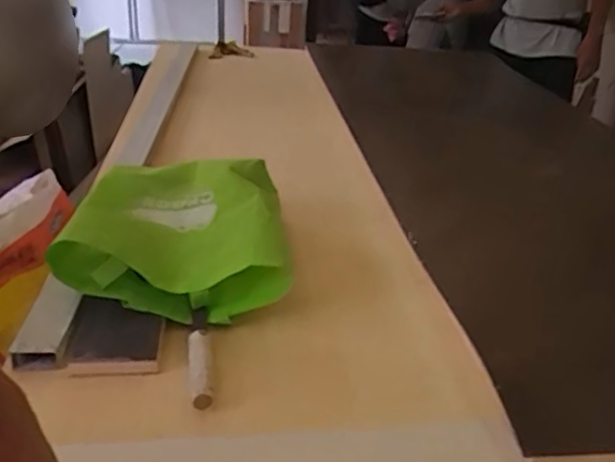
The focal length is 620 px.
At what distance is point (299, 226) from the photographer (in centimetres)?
100.3

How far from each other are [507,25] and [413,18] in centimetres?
45.0

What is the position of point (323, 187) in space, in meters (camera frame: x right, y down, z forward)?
(0.040, -0.113, 1.600)

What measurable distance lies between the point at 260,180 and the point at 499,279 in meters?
0.861

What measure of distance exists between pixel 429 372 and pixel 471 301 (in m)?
1.038

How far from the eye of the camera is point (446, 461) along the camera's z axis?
0.601m

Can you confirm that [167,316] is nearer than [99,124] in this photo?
Yes

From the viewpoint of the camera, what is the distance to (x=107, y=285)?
2.408 feet

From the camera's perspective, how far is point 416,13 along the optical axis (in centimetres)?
255.1

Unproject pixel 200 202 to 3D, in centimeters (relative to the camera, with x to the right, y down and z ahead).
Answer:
(-15.9, -4.2, 91.3)

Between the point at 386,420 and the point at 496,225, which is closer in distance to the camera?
the point at 386,420

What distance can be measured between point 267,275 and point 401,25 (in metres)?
2.201

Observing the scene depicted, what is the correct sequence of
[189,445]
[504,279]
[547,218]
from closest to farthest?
1. [189,445]
2. [547,218]
3. [504,279]

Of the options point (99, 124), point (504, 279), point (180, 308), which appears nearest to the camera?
point (180, 308)

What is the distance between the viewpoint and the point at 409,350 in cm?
73.2

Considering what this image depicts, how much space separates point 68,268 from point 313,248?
0.354m

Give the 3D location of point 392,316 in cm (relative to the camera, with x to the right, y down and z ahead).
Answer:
(10.8, 10.9, 78.4)

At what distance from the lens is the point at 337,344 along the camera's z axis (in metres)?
0.747

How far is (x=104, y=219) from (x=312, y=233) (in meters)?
0.309

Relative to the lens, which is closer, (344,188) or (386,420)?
(386,420)

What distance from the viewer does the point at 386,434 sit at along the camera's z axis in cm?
63.0

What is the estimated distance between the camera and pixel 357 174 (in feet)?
4.482

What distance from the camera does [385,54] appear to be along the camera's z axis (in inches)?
80.91
